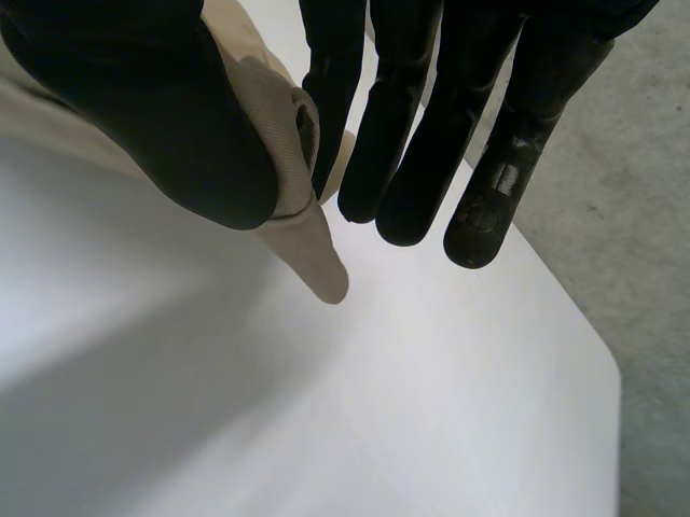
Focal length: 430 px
What depth would a depth sensor at the camera report for the point at (189,408)?
Answer:
22.1cm.
I want to know how far the point at (396,103) is from the camera.
Answer:
13.9cm.
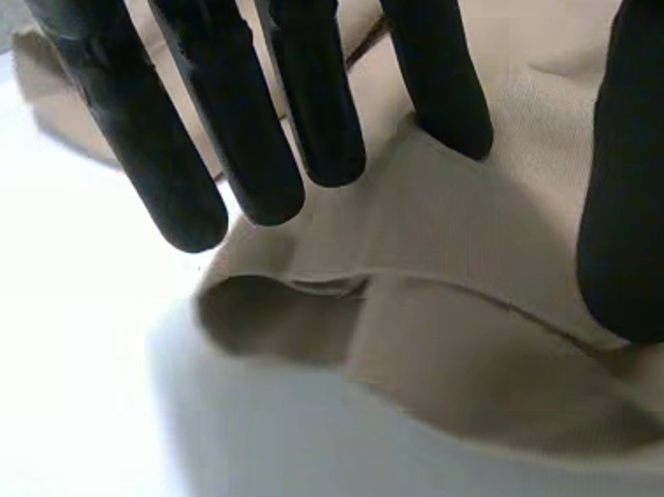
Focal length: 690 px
What depth would a depth sensor at the camera report for the point at (294,420)?
Answer:
15.7cm.
I want to know how far the point at (220,373) is from the camera.
Answer:
17.9cm.
